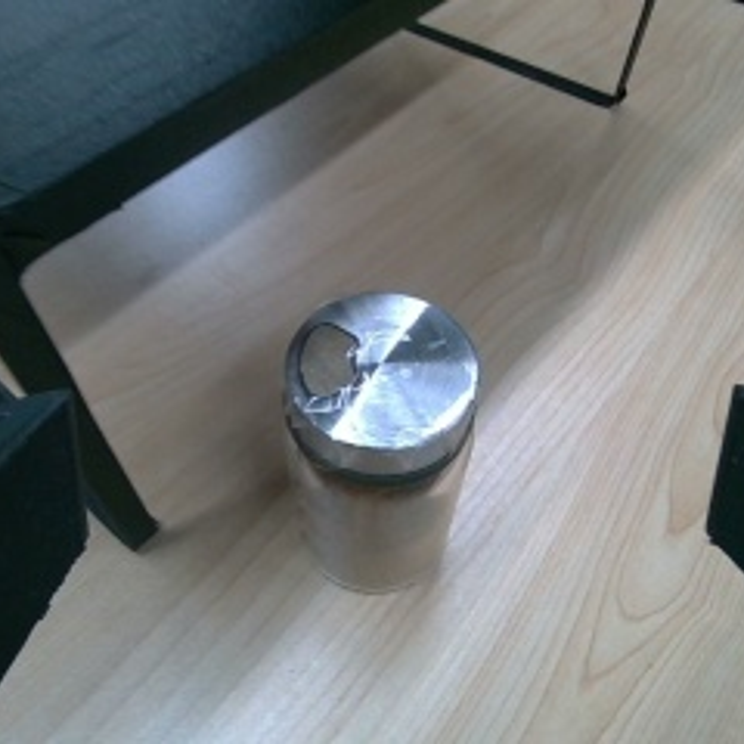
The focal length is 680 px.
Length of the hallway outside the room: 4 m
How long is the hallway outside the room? 4 m
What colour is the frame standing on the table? Black
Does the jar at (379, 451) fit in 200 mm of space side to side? yep
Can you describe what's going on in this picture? A small cylindrical container with a shiny metal lid stands on a light wood-grain surface. Dark gripper fingers show at the left and right edges, and a black frame stands behind the container.
